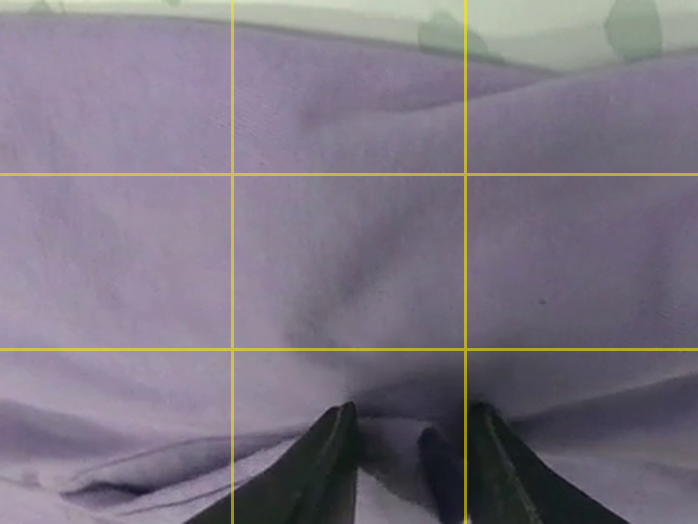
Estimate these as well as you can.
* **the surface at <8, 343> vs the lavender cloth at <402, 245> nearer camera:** The lavender cloth at <402, 245>
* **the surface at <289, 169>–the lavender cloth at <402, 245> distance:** 25 millimeters
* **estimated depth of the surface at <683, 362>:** 132 millimeters
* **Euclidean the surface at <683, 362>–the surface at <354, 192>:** 68 millimeters
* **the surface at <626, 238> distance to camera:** 125 millimeters
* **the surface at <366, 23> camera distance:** 126 millimeters
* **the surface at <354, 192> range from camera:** 138 millimeters
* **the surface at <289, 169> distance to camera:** 141 millimeters
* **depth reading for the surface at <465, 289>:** 140 millimeters
